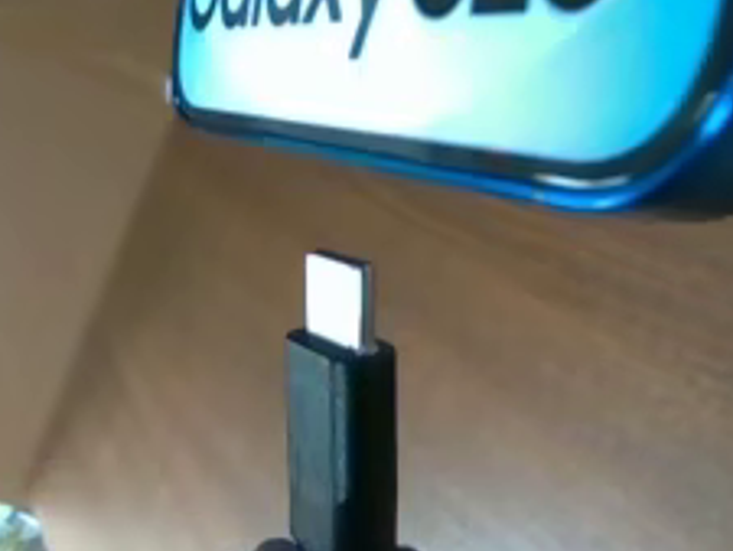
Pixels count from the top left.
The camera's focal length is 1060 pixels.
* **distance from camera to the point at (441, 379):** 0.508 metres
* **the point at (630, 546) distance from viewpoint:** 0.391 metres
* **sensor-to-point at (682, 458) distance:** 0.382 metres
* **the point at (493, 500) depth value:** 0.455 metres
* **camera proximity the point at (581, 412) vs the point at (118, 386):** the point at (581, 412)
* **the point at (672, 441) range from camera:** 0.387 metres
